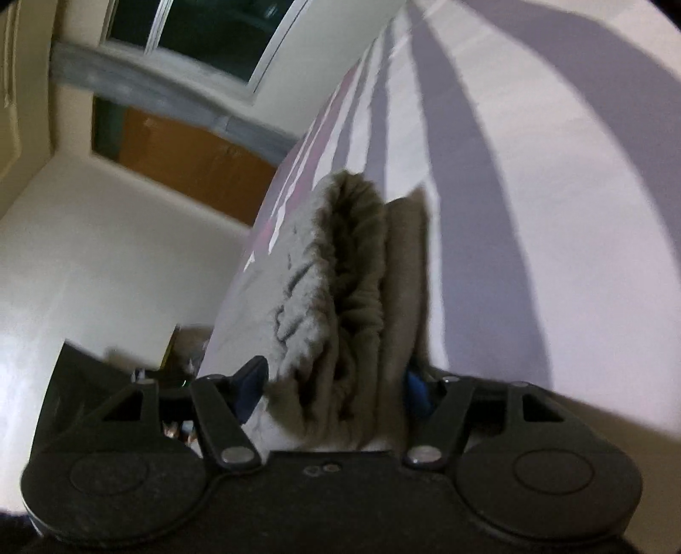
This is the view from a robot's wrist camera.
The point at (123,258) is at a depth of 2.18 m.
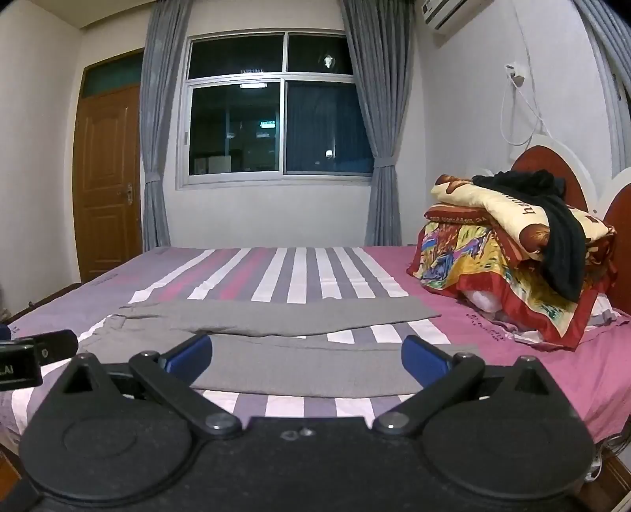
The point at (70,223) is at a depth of 2.09 m.
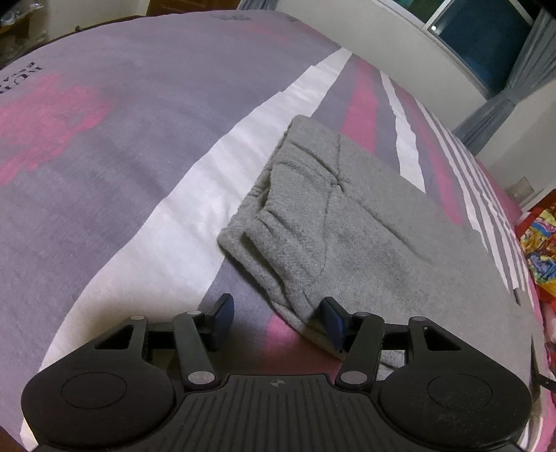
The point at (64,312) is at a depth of 0.08 m.
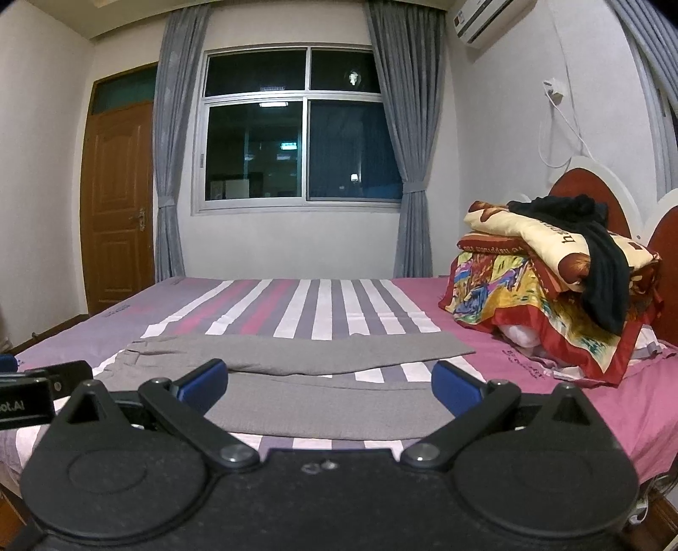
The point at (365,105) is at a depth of 2.19 m.
